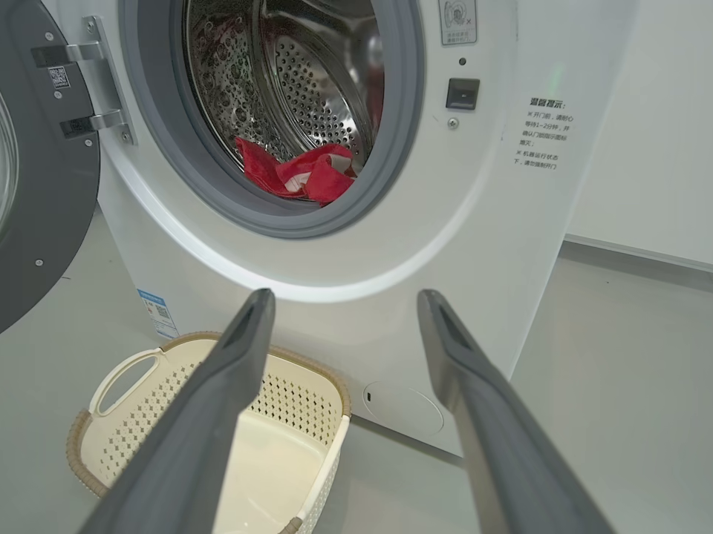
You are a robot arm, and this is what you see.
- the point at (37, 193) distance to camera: 33.2 cm
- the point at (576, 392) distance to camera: 59.7 cm
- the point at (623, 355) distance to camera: 66.6 cm
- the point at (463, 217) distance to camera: 29.8 cm
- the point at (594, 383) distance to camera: 61.4 cm
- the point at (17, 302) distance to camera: 34.4 cm
